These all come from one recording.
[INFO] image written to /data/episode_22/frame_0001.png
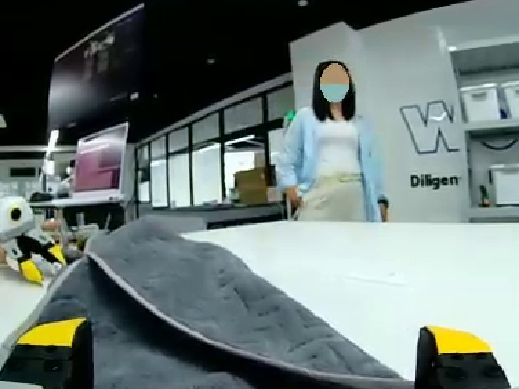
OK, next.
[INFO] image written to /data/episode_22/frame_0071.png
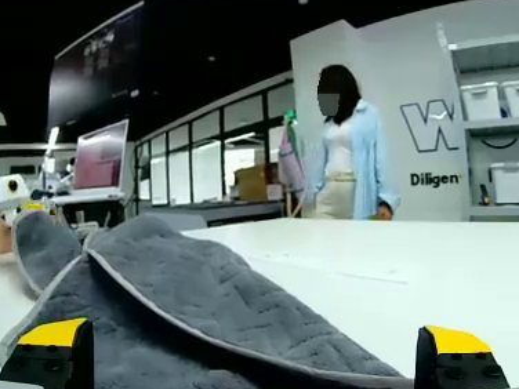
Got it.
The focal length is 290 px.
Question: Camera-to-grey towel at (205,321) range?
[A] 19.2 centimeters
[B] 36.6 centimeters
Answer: A

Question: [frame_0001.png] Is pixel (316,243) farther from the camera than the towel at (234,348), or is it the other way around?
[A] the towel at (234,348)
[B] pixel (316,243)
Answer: B

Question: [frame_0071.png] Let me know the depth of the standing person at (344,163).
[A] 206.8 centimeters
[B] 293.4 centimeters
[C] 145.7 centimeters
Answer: C

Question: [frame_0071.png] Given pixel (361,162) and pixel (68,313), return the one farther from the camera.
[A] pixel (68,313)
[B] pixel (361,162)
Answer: B

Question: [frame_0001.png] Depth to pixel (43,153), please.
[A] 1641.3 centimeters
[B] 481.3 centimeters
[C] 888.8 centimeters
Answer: B

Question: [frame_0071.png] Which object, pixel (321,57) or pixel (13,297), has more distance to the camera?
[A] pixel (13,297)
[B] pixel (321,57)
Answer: B

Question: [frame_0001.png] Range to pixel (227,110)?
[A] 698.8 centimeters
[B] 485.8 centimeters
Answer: B

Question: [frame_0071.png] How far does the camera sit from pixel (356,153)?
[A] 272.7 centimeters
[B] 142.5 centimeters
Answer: B

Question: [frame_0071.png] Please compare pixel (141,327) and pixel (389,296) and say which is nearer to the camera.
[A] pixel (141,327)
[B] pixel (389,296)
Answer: A

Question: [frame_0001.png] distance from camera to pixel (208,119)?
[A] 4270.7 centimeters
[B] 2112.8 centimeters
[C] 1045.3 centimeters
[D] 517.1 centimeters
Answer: D

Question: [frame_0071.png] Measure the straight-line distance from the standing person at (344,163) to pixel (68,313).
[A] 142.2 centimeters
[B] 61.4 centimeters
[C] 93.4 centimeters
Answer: A

